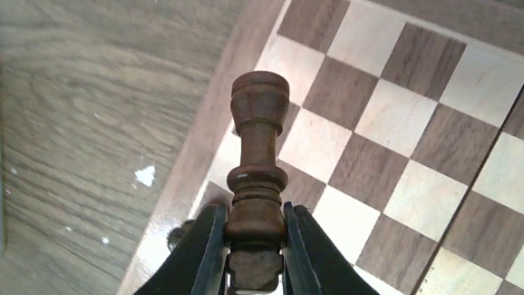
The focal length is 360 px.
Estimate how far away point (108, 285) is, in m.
0.254
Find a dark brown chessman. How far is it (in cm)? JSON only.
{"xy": [255, 243], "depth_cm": 8.1}
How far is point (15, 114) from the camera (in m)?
0.285
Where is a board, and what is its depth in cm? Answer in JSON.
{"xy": [408, 148], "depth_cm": 17.4}
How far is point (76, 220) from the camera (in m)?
0.264
